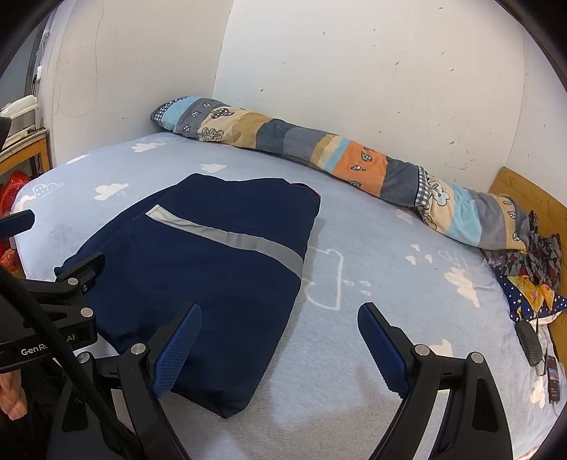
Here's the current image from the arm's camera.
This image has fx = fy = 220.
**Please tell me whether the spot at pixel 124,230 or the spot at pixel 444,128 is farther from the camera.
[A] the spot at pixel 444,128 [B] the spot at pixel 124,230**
[A]

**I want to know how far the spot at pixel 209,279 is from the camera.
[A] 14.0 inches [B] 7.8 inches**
[B]

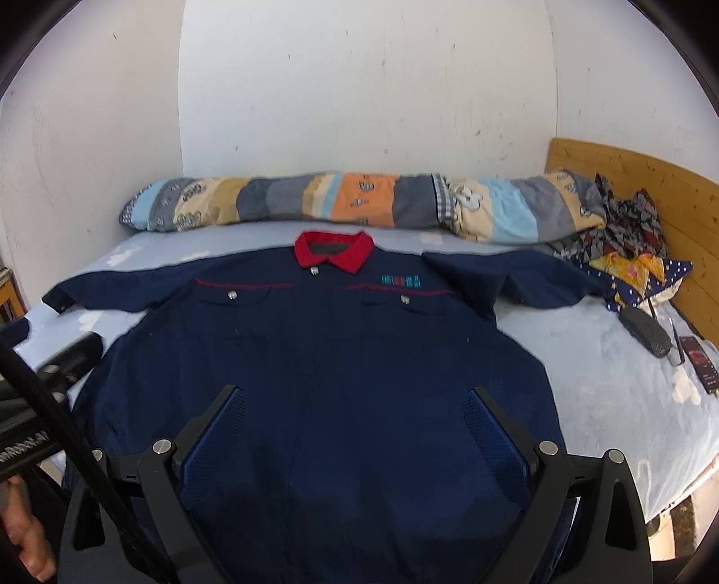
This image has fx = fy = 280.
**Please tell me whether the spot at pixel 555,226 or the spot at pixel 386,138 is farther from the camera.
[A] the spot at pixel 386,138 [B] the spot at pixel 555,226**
[A]

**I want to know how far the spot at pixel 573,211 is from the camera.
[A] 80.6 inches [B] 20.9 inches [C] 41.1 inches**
[B]

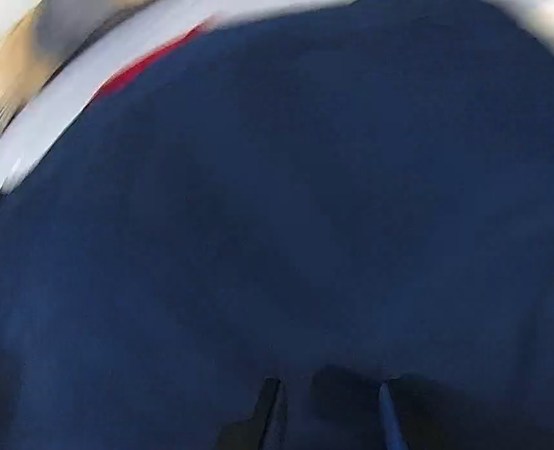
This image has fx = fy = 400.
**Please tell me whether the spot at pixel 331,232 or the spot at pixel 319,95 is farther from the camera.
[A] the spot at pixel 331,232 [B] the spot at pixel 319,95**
[B]

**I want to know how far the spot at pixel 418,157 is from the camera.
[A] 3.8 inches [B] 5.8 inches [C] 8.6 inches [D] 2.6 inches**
[B]

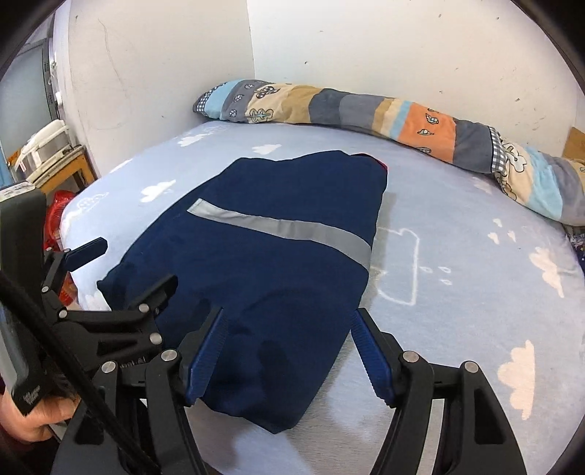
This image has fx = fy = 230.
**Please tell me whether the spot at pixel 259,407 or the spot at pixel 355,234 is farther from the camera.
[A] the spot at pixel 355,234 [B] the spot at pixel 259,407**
[A]

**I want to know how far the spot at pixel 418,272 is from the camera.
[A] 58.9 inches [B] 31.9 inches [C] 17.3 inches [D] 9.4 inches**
[D]

